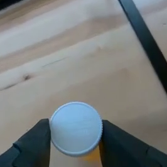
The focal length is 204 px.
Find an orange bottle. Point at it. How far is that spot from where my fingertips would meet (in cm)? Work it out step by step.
Where the fingertips would meet: at (78, 130), depth ≈ 11.0 cm
Orange bottle: at (76, 129), depth ≈ 9.8 cm
Ahead = object depth - fingertip depth = 9.8 - 11.0 = -1.2 cm
Right of the fingertips ≈ -0.2 cm
Down from the fingertips ≈ -0.2 cm
Total distance = sqrt(ahead^2 + right^2 + down^2) = sqrt((-1.2)^2 + (-0.2)^2 + (-0.2)^2) = 1.2 cm
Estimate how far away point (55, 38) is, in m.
0.216
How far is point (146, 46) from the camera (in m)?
0.178
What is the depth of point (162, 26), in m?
0.180
